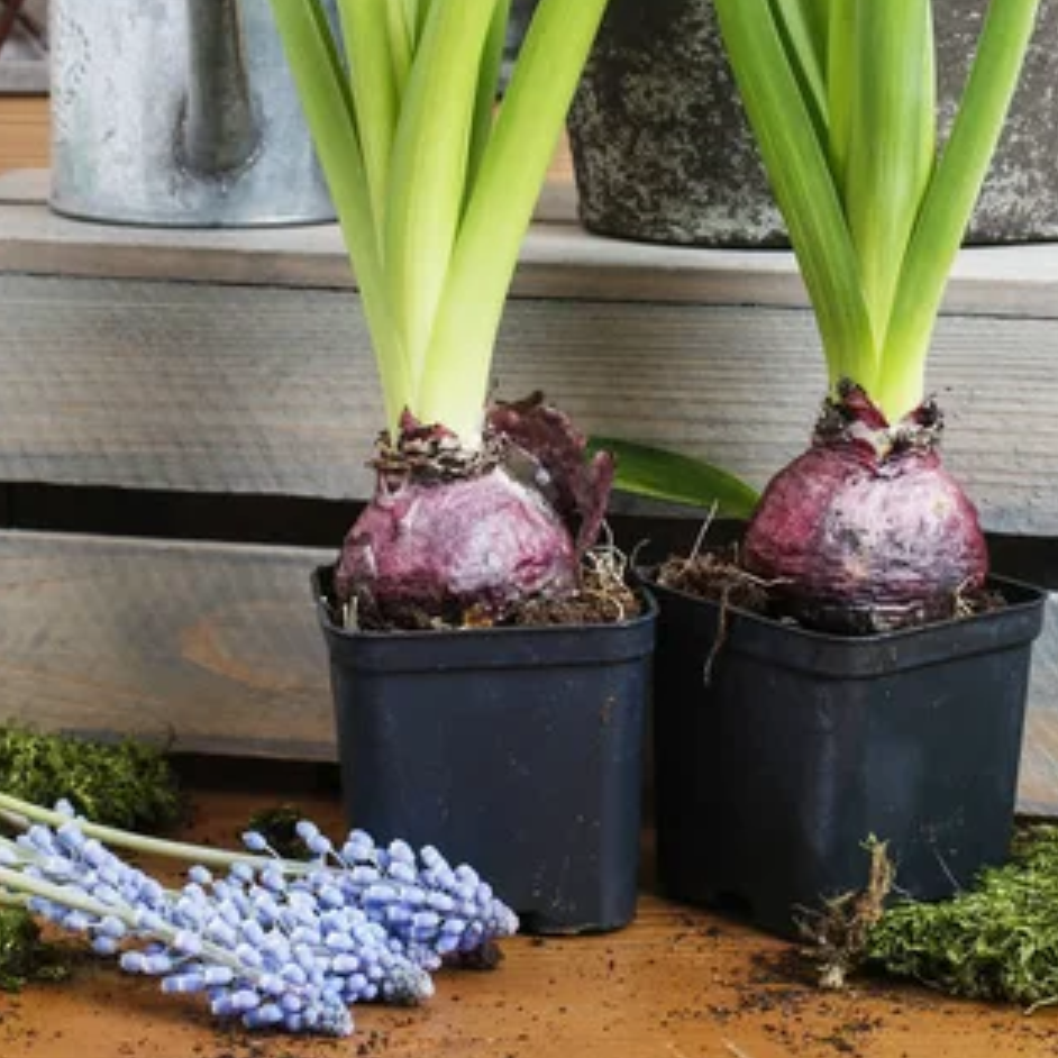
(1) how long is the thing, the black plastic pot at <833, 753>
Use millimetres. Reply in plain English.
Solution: I'd put the black plastic pot at <833, 753> at 97 mm.
